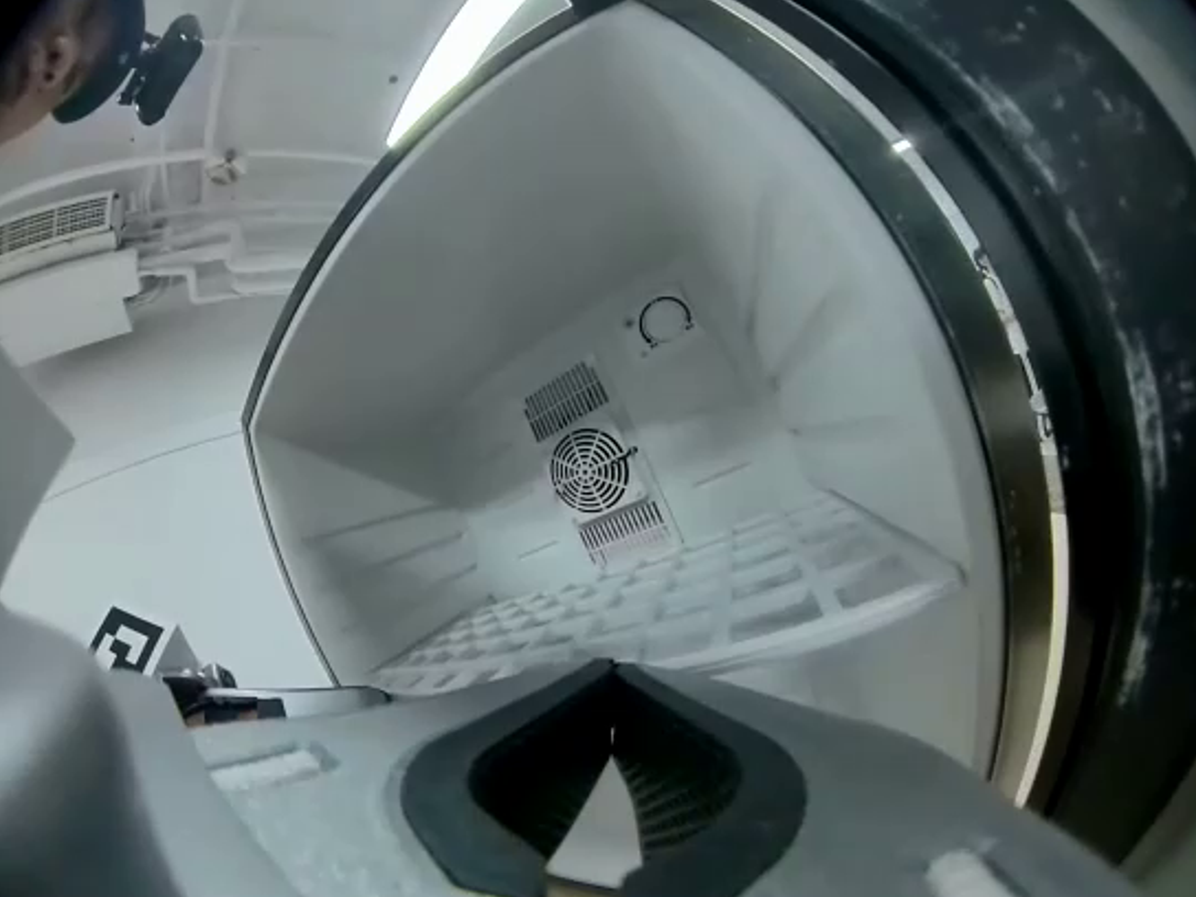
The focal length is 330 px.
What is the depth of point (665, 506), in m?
0.304
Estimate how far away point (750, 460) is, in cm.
26.9
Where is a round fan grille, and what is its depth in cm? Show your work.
Pixel: (590, 471)
Endpoints: (582, 510), (596, 430)
Span in pixels = √((596 - 582)² + (510 - 430)²) = 81 px
True span ≈ 8.0 cm
Distance from the camera = focal length × true span / span in pixels = 330 × 8.0 / 81 = 32.6 cm
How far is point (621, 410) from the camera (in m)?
0.298
